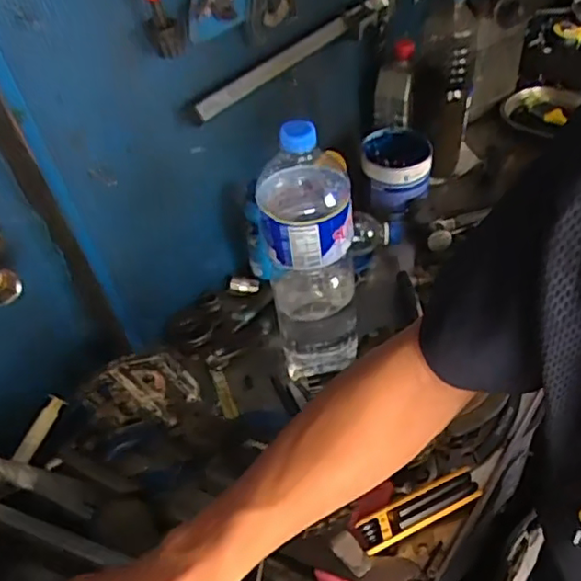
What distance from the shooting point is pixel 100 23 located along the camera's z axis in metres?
0.571

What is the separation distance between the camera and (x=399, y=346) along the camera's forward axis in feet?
1.409

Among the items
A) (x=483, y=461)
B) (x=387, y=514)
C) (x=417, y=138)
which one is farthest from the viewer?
(x=417, y=138)

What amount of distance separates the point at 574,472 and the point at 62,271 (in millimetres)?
485

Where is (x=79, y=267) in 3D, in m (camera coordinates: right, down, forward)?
(-0.206, -0.020, 0.644)

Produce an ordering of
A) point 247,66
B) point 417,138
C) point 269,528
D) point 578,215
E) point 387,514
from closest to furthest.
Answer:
1. point 578,215
2. point 269,528
3. point 387,514
4. point 247,66
5. point 417,138

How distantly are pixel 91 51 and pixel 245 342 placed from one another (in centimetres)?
34.8

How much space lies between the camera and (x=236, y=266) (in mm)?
860

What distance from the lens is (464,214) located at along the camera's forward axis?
830 mm

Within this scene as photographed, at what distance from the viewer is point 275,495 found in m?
0.405

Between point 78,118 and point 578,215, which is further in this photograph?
point 78,118

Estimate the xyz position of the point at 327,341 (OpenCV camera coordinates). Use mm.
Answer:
(45, 61, 719)

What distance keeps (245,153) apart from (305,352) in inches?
10.16

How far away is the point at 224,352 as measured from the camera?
2.442ft

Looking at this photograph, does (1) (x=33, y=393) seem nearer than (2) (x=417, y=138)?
Yes

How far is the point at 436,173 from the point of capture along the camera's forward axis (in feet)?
3.127

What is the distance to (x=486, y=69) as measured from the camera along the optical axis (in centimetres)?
99.0

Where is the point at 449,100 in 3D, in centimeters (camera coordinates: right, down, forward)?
(22.6, -26.7, 87.6)

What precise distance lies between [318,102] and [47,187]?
41.3 centimetres

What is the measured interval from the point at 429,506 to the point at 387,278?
399 millimetres

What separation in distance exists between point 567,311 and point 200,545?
269 mm

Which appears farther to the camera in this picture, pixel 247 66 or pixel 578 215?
pixel 247 66

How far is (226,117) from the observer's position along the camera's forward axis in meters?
0.707
